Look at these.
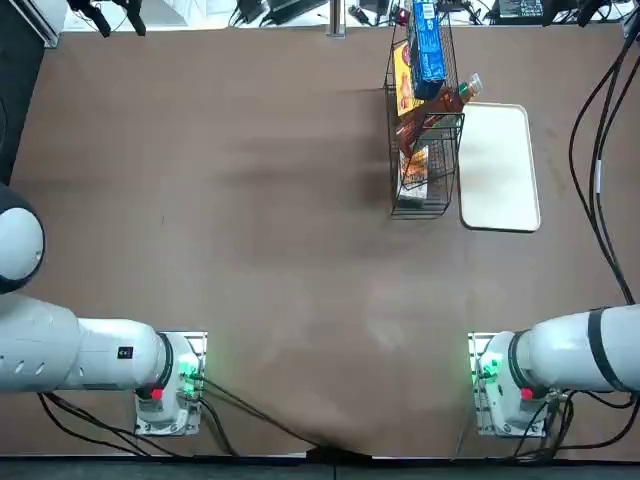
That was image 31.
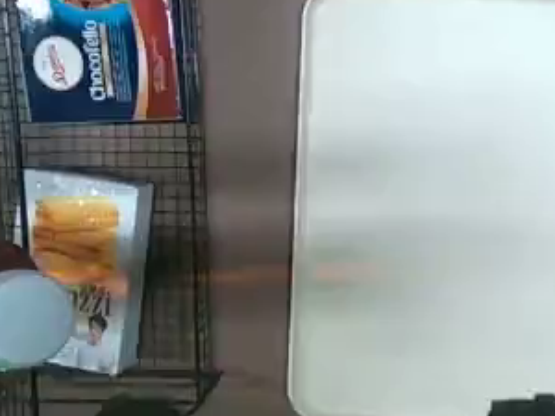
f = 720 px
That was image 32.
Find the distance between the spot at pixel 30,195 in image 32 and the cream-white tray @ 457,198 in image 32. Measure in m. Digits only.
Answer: 0.344
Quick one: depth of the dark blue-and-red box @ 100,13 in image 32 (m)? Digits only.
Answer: 0.551
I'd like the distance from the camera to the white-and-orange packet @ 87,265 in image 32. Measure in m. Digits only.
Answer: 0.600
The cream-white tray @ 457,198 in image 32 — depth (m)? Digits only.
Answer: 0.584
